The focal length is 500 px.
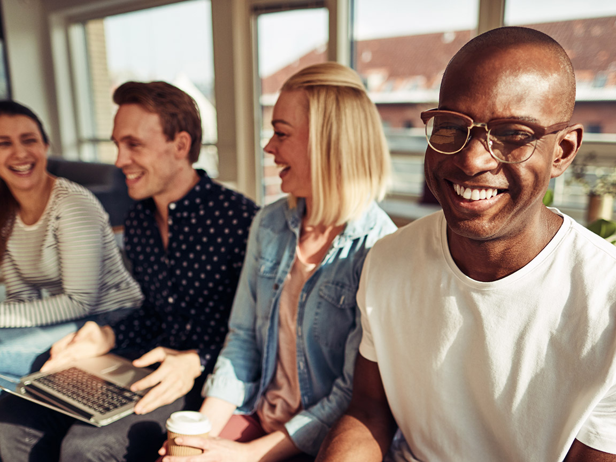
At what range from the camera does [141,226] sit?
1.53 meters

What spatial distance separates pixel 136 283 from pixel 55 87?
4.86 feet

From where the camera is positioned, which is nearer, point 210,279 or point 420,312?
point 420,312

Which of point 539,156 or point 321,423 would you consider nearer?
point 539,156

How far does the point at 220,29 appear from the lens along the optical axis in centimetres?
323

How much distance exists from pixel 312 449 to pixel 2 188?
1377 mm

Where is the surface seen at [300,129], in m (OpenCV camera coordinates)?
(-0.02, -0.24, 1.18)

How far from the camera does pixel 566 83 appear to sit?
0.66 meters

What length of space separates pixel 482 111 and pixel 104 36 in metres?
2.88

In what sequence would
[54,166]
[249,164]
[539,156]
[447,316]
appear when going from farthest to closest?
[249,164] > [54,166] > [447,316] > [539,156]

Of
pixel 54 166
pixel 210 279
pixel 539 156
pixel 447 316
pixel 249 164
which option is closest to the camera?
pixel 539 156

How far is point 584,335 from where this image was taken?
0.70 meters

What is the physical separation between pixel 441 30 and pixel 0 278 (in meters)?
3.23

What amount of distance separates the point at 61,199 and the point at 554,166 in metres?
1.43

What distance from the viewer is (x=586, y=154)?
3.19 metres

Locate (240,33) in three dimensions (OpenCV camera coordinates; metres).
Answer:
(-0.44, -1.29, 3.27)

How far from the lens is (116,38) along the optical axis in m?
3.16

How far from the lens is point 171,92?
1.47 m

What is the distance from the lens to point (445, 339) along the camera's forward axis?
2.72 ft

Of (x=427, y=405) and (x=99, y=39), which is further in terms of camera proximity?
(x=99, y=39)

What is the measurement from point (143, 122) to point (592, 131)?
2.94 metres

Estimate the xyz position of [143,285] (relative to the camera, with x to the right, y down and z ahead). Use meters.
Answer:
(-0.52, 0.17, 1.58)

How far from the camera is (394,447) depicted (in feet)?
3.27
